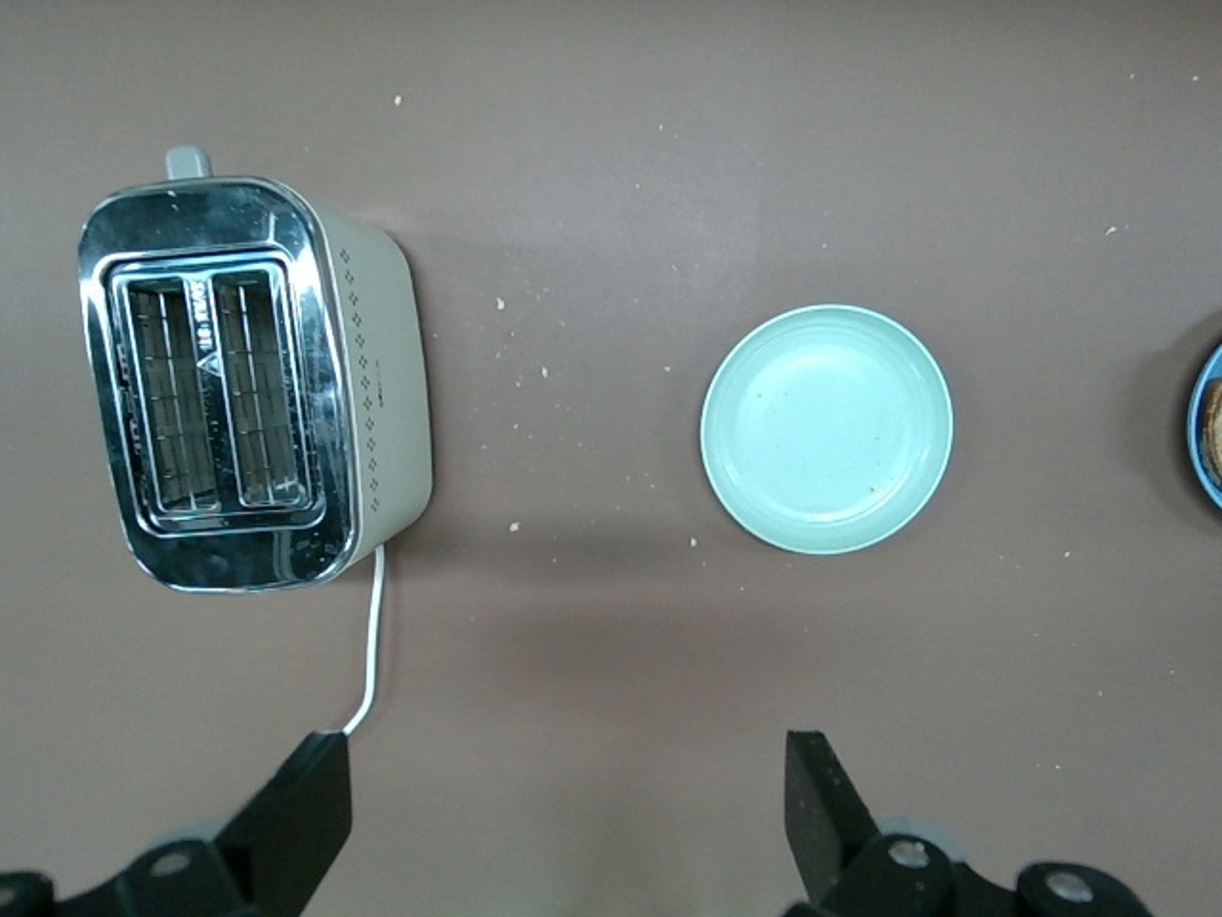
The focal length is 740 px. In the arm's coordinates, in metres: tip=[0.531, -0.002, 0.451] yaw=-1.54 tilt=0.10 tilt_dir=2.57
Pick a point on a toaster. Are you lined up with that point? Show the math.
Toaster: pixel (252, 323)
Where the gripper would land: (636, 448)
Gap right in the image ~ -0.229 m
Gap up in the image ~ 0.104 m
Image right, in the arm's axes = (cos(yaw), sin(yaw)) = (cos(-1.54), sin(-1.54)) = (0.031, -1.000)
Image up, in the arm's axes = (-sin(yaw), cos(yaw)) = (1.000, 0.031)
Move = gap right * image right + gap up * image up = -0.229 * (0.031, -1.000) + 0.104 * (1.000, 0.031) = (0.097, 0.232) m
Goal = tip + move = (0.531, -0.002) + (0.097, 0.232) = (0.628, 0.230) m
Distance to move = sqrt(0.097**2 + 0.232**2) = 0.251 m
Lined up (within 0.02 m)? 0.251 >= 0.02, so no
